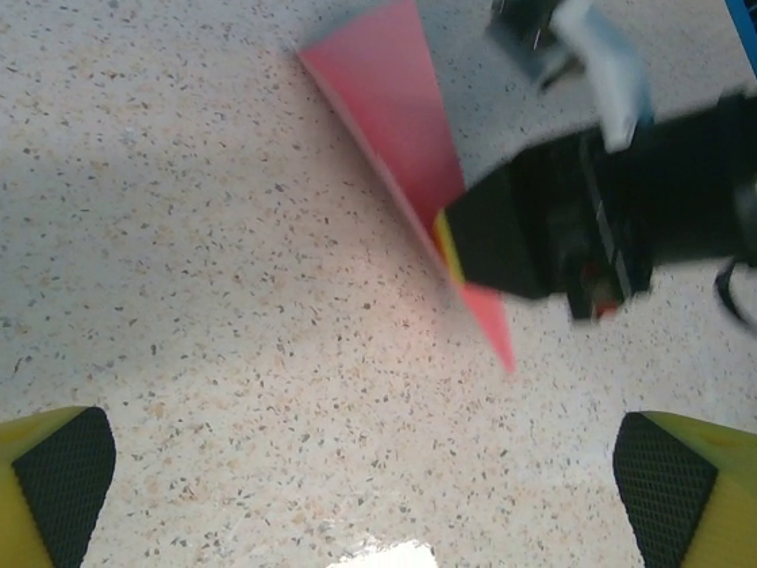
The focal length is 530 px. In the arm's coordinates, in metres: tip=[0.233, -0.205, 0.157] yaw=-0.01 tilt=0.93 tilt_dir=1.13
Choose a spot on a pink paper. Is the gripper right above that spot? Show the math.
Pink paper: at (372, 68)
Going straight down, the gripper lands at: (190, 430)
Gap right in the image ≈ 0.079 m
Gap up in the image ≈ 0.201 m
Image right, in the arm's axes = (cos(yaw), sin(yaw)) = (cos(-0.01), sin(-0.01)) = (1.000, -0.010)
Image up, in the arm's axes = (-sin(yaw), cos(yaw)) = (0.010, 1.000)
Move = gap right × image right + gap up × image up = 0.079 × (1.000, -0.010) + 0.201 × (0.010, 1.000) = (0.081, 0.200) m
Goal = tip + move = (0.233, -0.205) + (0.081, 0.200) = (0.314, -0.005) m
Distance to move = √(0.081² + 0.200²) = 0.216 m
Lined up (within 0.02 m)? 0.216 ≥ 0.02, so no
